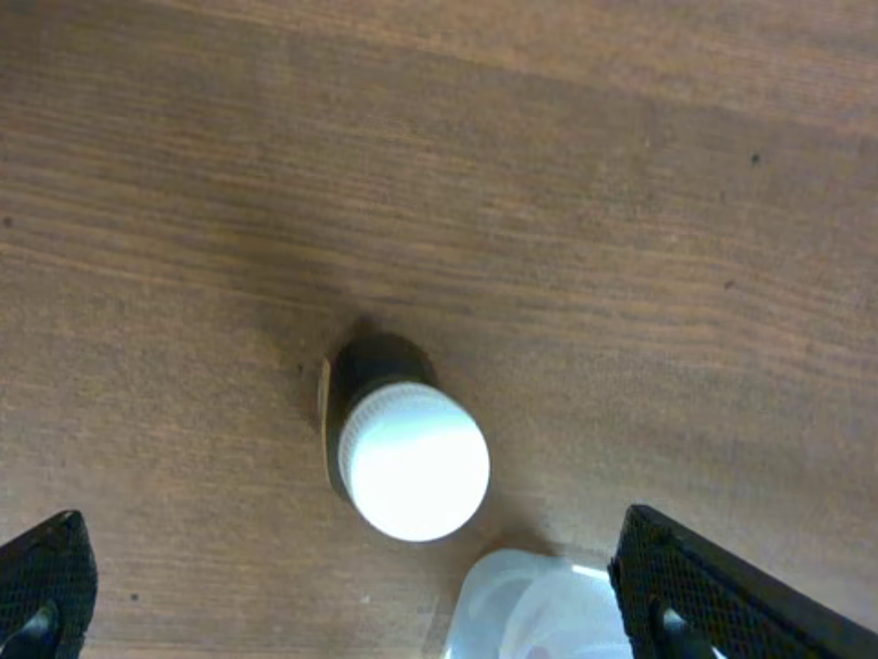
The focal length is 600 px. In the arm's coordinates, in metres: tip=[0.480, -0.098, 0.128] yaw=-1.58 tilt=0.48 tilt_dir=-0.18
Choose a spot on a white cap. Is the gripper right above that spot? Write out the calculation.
White cap: pixel (412, 460)
Where the gripper would land: (344, 500)
Gap right in the picture ≈ 0.013 m
Gap up in the picture ≈ 0.009 m
Picture right, in the arm's axes = (cos(yaw), sin(yaw)) = (cos(-1.58), sin(-1.58)) = (-0.009, -1.000)
Picture up, in the arm's axes = (-sin(yaw), cos(yaw)) = (1.000, -0.009)
Move = gap right × picture right + gap up × picture up = 0.013 × (-0.009, -1.000) + 0.009 × (1.000, -0.009) = (0.009, -0.013) m
New position = tip + move = (0.480, -0.098) + (0.009, -0.013) = (0.489, -0.111) m
Distance to move = √(0.009² + (-0.013)²) = 0.016 m
Lined up (within 0.02 m)? 0.016 < 0.02, so yes
